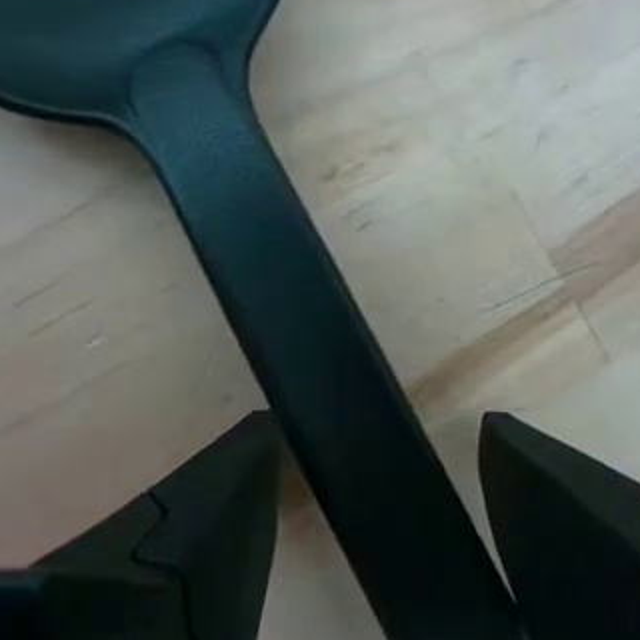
[request] Give the sideways, vertical and forward/back distances from the fingertips to the black spoon at 105,43. Reply in plain English.
[reply] 42 millimetres to the left, 62 millimetres up and 6 millimetres forward to reach the black spoon at 105,43.
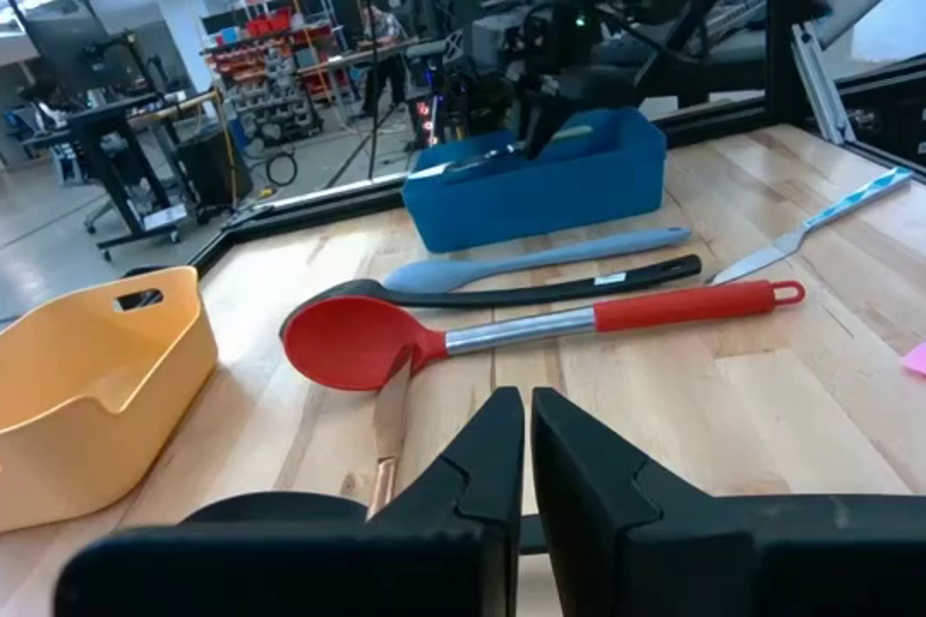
[request] Give the sideways, vertical and forward/back distances from the fingertips to the orange tub at 52,412. Reply in plain English.
[reply] 235 millimetres to the left, 93 millimetres down and 158 millimetres forward to reach the orange tub at 52,412.
